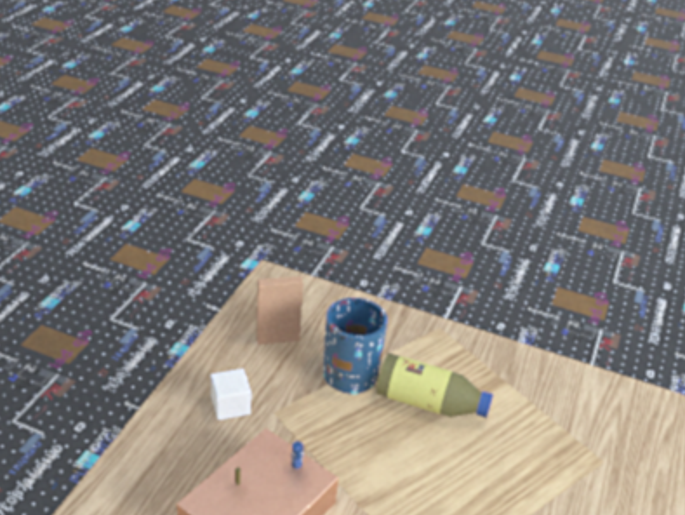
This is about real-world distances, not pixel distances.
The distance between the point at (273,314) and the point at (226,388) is 0.132 m.
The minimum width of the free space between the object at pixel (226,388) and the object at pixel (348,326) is 0.102 m.
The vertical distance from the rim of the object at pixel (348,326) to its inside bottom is 0.090 m.
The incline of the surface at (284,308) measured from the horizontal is 90°.
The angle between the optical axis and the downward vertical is 53°.
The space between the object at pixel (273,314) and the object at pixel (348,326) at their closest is 0.049 m.
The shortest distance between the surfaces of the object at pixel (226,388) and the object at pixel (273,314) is 0.084 m.
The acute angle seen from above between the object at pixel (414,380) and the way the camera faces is 74°.
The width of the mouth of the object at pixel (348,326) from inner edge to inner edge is 0.066 m.
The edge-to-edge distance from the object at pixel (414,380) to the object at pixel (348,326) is 0.006 m.
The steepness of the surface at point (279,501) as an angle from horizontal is 0°.
